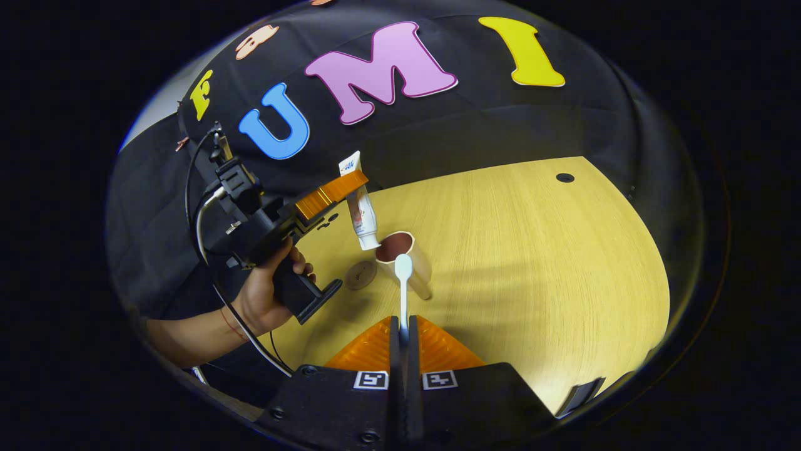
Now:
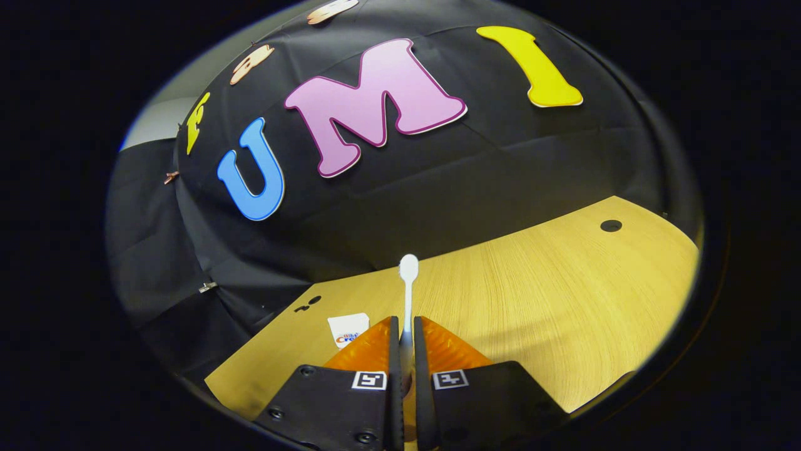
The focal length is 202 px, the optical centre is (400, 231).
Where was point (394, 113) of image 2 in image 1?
[401, 81]
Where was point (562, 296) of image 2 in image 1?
[504, 214]
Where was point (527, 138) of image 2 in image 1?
[503, 104]
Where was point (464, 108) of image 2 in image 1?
[456, 81]
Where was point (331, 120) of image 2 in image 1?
[350, 85]
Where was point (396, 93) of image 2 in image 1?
[402, 67]
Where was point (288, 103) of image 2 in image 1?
[308, 71]
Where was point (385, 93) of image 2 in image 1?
[394, 67]
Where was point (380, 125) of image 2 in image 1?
[390, 90]
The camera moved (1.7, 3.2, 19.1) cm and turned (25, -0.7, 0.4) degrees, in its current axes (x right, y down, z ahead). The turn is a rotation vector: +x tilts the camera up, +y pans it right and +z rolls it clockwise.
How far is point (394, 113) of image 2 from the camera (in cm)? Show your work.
Match in image 1: (401, 81)
Lens distortion: too large to triangulate
Estimated depth ≈ 34.0 cm
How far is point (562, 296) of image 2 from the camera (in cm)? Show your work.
Match in image 1: (504, 214)
Lens distortion: too large to triangulate
Estimated depth ≈ 19.4 cm
